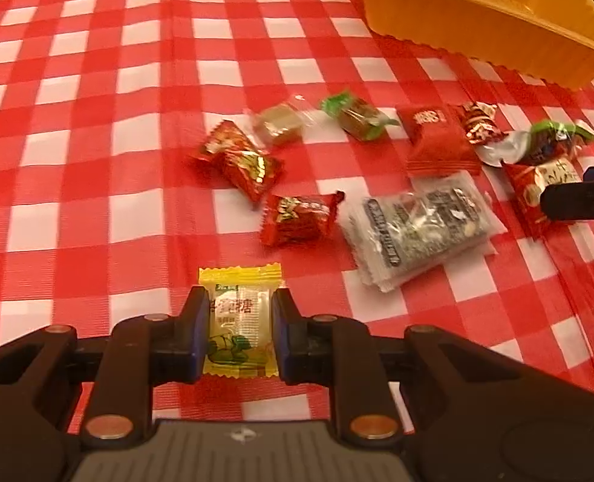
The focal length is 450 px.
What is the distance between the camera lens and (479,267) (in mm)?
233

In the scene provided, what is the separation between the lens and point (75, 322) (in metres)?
0.184

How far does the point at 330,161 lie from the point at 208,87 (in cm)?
9.3

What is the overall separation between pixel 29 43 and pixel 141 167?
168 mm

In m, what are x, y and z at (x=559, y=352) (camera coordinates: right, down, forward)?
(0.144, 0.064, 0.211)

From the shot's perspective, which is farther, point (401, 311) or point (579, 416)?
point (401, 311)

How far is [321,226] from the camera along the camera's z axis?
0.210 m

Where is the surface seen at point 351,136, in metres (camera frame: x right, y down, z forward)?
(0.033, -0.062, 0.268)

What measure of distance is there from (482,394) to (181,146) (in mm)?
211

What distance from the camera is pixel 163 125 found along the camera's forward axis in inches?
9.72

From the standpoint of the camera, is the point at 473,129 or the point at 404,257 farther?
the point at 473,129

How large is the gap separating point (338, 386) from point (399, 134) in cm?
22.6

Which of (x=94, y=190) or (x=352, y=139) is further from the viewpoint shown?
(x=352, y=139)

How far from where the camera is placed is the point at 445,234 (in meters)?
0.214

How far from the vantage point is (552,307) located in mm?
226

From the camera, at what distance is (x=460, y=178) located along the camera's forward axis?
0.236 meters

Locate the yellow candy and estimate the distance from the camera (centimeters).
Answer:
(239, 327), 14.0 centimeters

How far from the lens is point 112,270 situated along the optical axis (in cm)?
20.0
